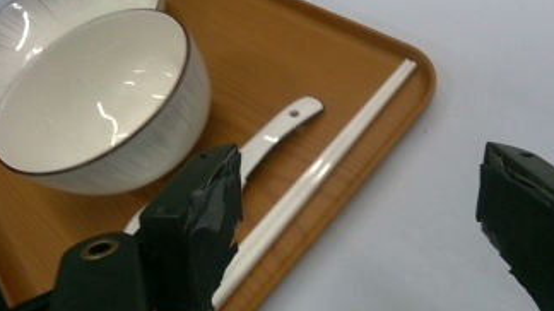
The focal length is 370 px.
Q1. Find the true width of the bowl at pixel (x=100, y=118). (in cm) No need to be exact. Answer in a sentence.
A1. The breadth of the bowl at pixel (x=100, y=118) is about 11 centimeters.

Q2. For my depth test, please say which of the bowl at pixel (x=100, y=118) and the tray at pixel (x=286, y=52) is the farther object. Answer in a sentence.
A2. Between the bowl at pixel (x=100, y=118) and the tray at pixel (x=286, y=52), the more distant from the lens is the tray.

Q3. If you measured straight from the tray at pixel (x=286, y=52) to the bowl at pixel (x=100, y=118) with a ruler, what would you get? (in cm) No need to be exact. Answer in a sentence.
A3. The vector from the tray at pixel (x=286, y=52) to the bowl at pixel (x=100, y=118) has a length of 13 centimeters.

